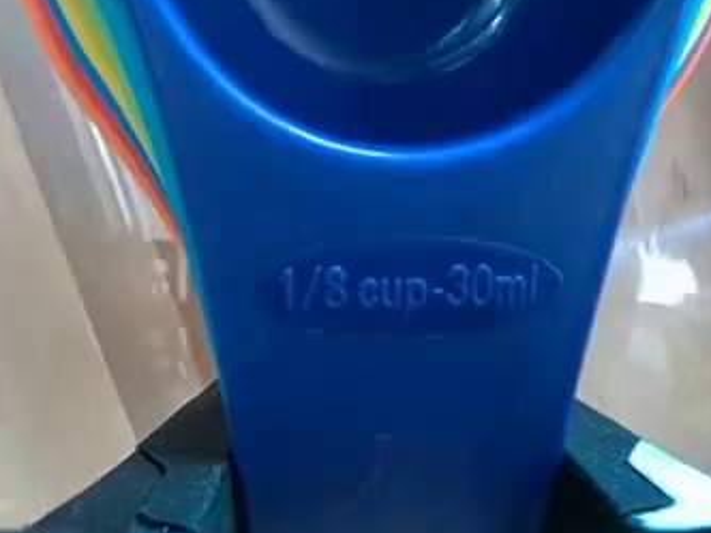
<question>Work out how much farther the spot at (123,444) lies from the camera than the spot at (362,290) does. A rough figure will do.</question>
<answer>approx. 8 cm</answer>
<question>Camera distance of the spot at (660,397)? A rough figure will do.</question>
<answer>approx. 16 cm</answer>
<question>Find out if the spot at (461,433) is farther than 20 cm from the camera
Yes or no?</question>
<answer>no</answer>
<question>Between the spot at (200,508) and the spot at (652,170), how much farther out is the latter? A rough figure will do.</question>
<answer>approx. 9 cm</answer>
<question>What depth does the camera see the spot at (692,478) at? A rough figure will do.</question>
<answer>approx. 7 cm</answer>
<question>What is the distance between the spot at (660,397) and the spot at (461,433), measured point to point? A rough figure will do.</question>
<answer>approx. 10 cm</answer>
